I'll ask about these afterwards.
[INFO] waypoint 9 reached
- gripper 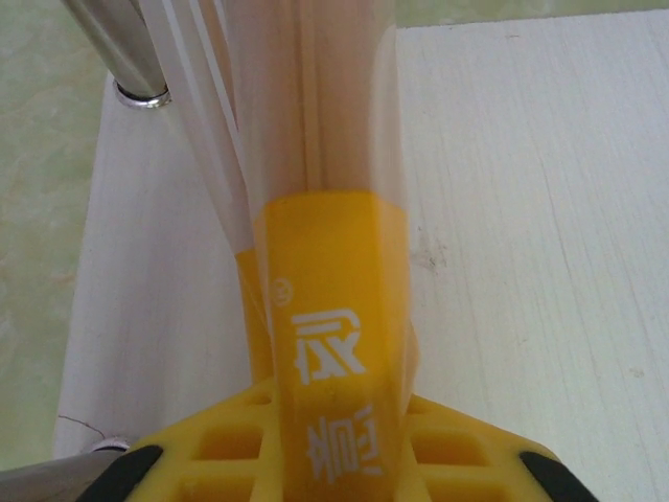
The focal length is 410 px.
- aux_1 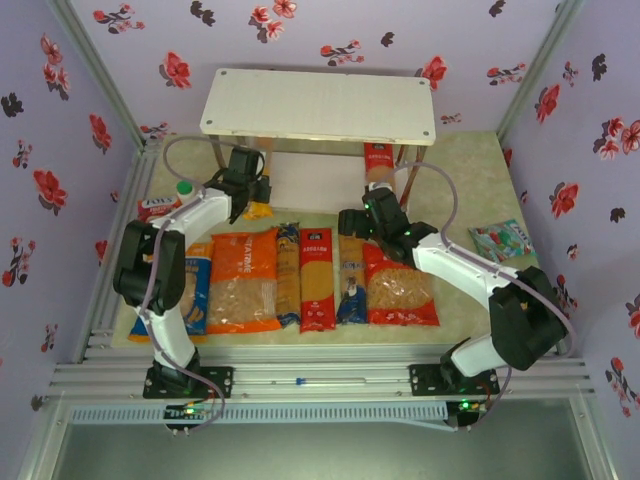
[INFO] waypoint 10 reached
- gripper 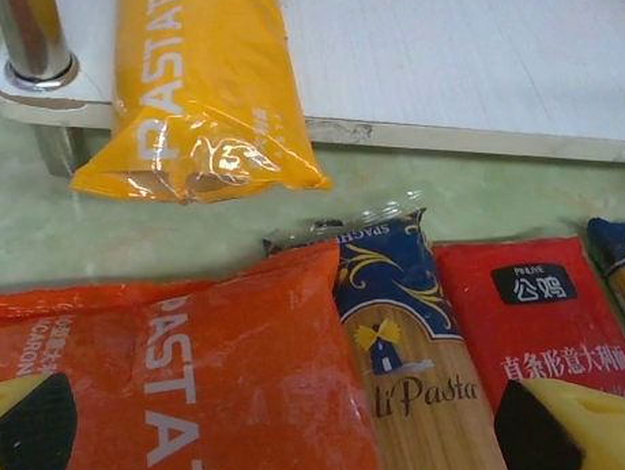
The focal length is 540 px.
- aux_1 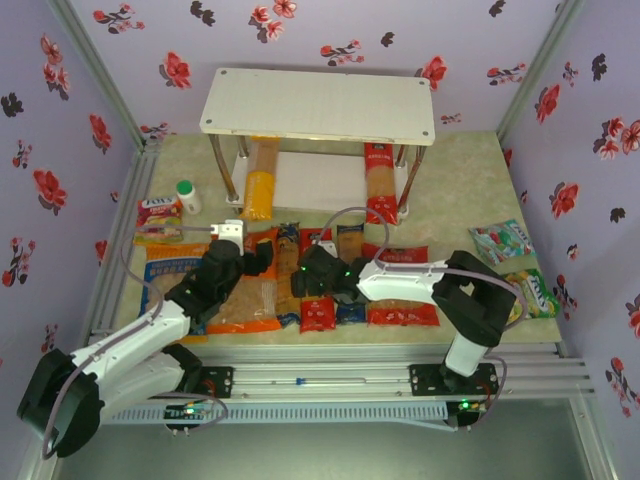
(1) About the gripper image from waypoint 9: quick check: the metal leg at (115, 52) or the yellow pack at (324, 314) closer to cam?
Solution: yellow pack
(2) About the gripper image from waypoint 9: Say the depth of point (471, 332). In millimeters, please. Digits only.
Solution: 140
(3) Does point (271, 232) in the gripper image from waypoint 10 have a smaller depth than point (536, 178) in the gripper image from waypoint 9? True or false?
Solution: false
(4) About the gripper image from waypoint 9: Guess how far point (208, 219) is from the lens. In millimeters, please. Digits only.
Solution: 155
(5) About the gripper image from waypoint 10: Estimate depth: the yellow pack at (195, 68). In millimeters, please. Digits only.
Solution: 196
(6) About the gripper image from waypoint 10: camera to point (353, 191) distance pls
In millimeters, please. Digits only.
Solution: 308
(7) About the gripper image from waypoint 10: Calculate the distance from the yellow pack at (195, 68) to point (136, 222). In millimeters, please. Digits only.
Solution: 103
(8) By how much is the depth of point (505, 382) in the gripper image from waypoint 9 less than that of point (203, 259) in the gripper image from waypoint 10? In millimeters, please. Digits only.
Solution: 131
